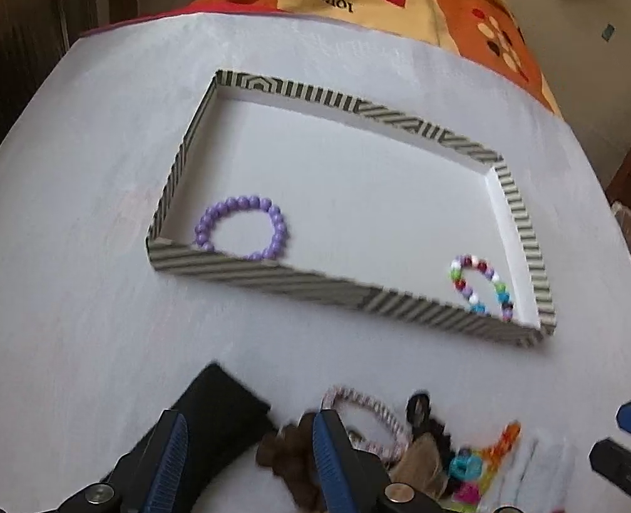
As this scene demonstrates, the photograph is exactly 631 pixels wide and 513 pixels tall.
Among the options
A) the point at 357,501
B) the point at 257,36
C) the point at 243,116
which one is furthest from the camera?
the point at 257,36

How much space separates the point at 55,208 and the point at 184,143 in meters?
0.114

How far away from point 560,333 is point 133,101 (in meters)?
0.492

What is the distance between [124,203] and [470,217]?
0.323 metres

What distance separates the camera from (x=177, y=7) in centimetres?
66.5

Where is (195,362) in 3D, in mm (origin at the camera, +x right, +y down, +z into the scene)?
(-72, 64, 219)

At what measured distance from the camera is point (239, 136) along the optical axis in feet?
1.128

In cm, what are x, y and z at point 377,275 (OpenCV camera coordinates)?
(4.8, 1.4, 29.6)

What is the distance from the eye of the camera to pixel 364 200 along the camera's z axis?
33.9 cm

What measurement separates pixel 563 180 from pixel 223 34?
510 mm

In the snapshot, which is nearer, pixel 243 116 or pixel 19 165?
pixel 19 165

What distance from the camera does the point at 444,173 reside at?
40.6 centimetres

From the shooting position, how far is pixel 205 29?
38.8cm

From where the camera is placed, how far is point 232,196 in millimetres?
299

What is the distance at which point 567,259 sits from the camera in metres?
0.411

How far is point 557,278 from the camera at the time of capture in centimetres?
38.2

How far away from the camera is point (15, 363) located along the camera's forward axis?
181 mm

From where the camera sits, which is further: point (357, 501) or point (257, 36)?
point (257, 36)

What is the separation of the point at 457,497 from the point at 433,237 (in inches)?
8.57

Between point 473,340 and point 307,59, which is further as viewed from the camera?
point 307,59

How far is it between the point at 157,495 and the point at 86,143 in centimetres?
32.6

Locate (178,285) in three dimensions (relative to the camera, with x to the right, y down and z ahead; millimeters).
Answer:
(-90, 18, 244)

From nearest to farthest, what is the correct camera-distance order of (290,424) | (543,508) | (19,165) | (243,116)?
(290,424)
(543,508)
(19,165)
(243,116)
